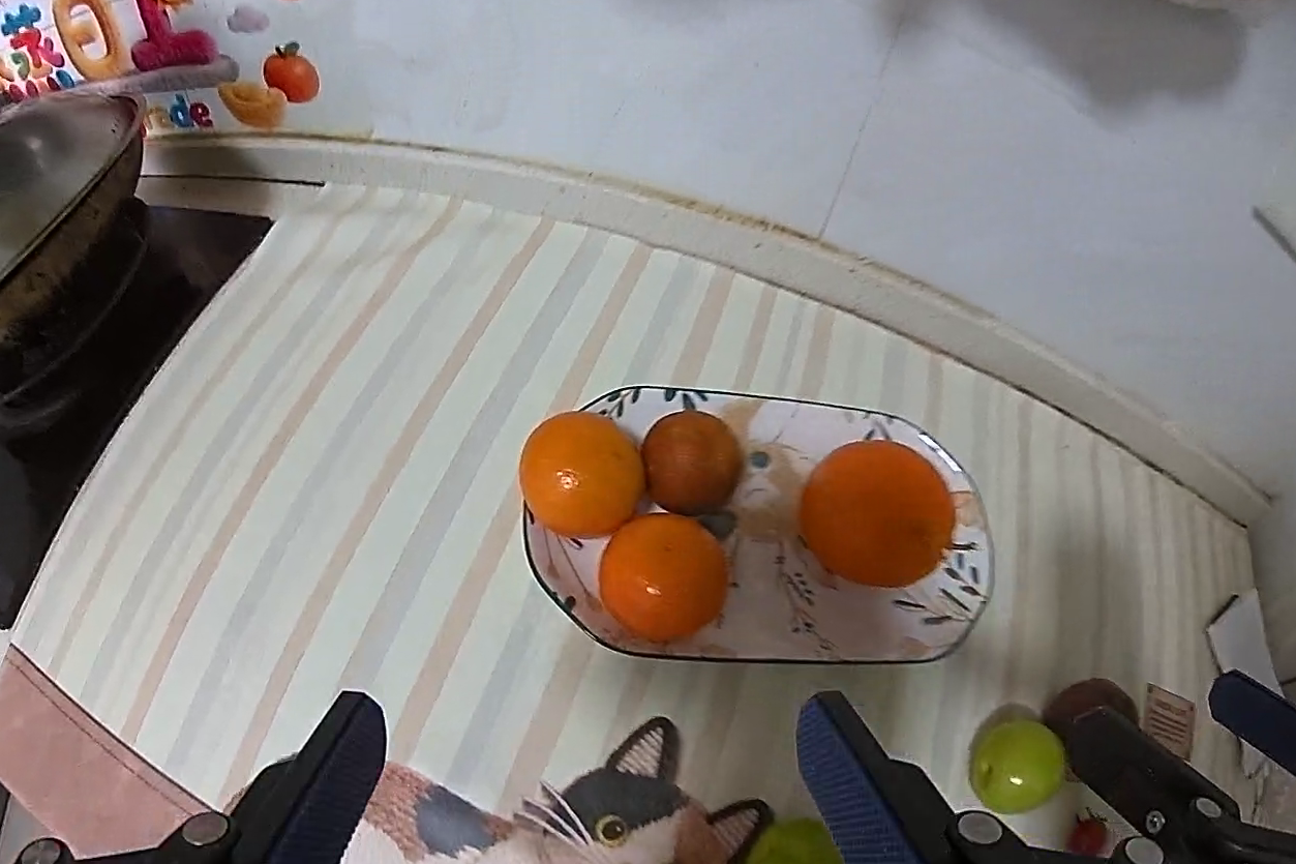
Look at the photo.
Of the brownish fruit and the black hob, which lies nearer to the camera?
The brownish fruit.
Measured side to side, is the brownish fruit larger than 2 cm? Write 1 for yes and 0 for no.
1
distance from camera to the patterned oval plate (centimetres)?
31.3 cm.
